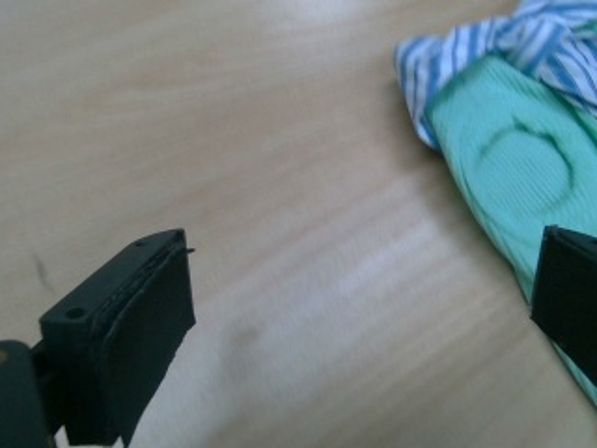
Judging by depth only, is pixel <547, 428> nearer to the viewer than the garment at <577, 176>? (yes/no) Yes.
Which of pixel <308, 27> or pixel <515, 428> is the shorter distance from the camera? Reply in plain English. Checking pixel <308, 27> against pixel <515, 428>, the one with less depth is pixel <515, 428>.
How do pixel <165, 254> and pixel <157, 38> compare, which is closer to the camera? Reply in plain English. The nearer to the camera, of pixel <165, 254> and pixel <157, 38>, is pixel <165, 254>.
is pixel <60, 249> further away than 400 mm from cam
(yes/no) No.
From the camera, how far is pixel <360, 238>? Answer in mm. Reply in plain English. Pixel <360, 238> lies at roughly 158 mm from the camera.
